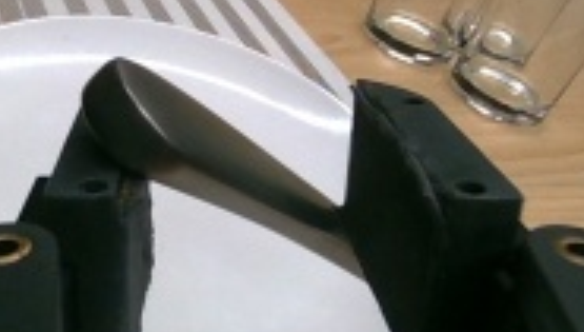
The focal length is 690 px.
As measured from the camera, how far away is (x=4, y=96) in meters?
0.252

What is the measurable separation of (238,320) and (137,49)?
0.457 feet

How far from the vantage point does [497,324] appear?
0.080 metres

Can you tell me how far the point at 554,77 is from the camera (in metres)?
0.380

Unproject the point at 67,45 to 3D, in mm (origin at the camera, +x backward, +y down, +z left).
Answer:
(-283, -52, 97)

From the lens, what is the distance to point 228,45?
320 millimetres

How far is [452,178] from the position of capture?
3.17 inches

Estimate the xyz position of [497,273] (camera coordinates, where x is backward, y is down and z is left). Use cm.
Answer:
(-8.0, 1.1, -2.2)

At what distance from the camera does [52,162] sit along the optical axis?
0.239m

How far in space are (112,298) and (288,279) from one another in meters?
0.165

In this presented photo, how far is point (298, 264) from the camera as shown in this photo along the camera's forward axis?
0.248m

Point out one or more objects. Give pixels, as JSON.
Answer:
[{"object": "handle", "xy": [209, 156]}]

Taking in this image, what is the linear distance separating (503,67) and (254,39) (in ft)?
0.439

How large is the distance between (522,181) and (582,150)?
0.230ft

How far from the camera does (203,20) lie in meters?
0.371
